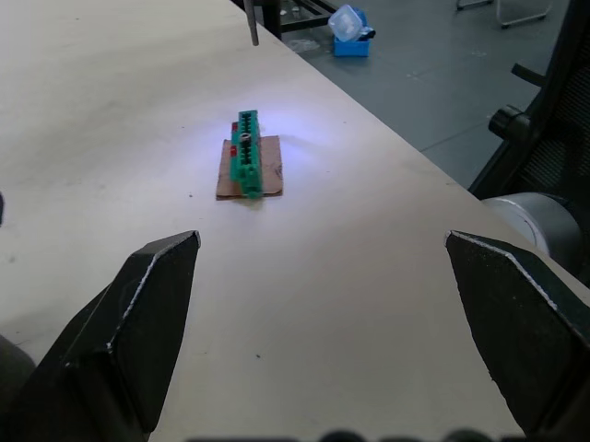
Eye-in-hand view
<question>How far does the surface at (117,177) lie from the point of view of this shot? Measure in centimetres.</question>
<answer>16.3 cm.</answer>
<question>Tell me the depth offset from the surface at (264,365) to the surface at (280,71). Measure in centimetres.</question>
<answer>12.6 cm.</answer>
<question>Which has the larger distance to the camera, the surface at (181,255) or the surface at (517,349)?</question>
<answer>The surface at (181,255).</answer>
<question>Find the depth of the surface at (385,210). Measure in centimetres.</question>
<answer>14.2 cm.</answer>
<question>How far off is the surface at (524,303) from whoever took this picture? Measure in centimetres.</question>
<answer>6.9 cm.</answer>
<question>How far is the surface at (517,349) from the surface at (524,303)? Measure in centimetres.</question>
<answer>0.9 cm.</answer>
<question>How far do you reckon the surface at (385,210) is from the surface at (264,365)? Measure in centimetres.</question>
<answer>7.4 cm.</answer>
